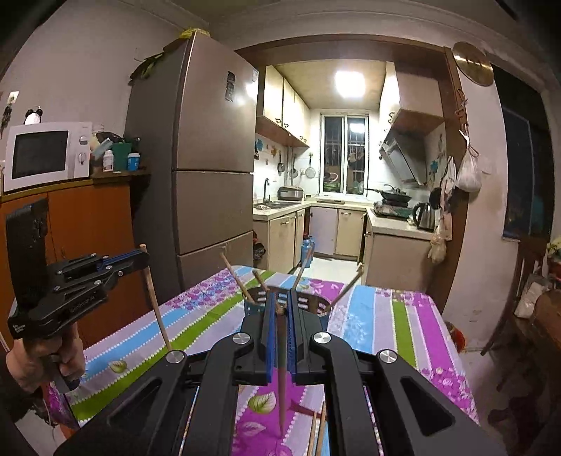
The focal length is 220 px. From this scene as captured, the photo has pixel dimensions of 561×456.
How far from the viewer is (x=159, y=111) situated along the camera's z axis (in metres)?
0.76

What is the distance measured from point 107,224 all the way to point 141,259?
78.1 centimetres

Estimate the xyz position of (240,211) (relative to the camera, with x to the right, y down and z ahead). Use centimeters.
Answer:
(-21.5, -15.1, 117.2)

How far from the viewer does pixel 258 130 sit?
2.26m

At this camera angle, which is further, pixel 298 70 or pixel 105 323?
pixel 298 70

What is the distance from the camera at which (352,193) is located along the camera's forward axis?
3.33 m

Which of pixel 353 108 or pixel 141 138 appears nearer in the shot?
pixel 141 138

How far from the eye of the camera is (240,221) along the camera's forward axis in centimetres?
118.3

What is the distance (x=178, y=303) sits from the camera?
55.9cm

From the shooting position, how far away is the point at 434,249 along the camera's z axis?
1.13 meters

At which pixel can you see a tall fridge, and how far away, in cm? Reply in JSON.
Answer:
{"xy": [210, 158], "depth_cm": 89.1}

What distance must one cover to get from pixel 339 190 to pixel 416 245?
223.7 centimetres

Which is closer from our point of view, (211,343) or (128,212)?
(211,343)

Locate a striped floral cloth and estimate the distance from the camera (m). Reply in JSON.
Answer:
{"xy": [379, 315], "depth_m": 0.516}

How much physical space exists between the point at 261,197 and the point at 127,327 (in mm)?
2391

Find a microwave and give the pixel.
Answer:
[46, 154]

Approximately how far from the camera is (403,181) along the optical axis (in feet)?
7.41

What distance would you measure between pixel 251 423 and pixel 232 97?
1.24 metres

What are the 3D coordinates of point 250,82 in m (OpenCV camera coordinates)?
(-0.168, -0.917, 1.020)

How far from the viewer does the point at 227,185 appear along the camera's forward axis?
1.04m
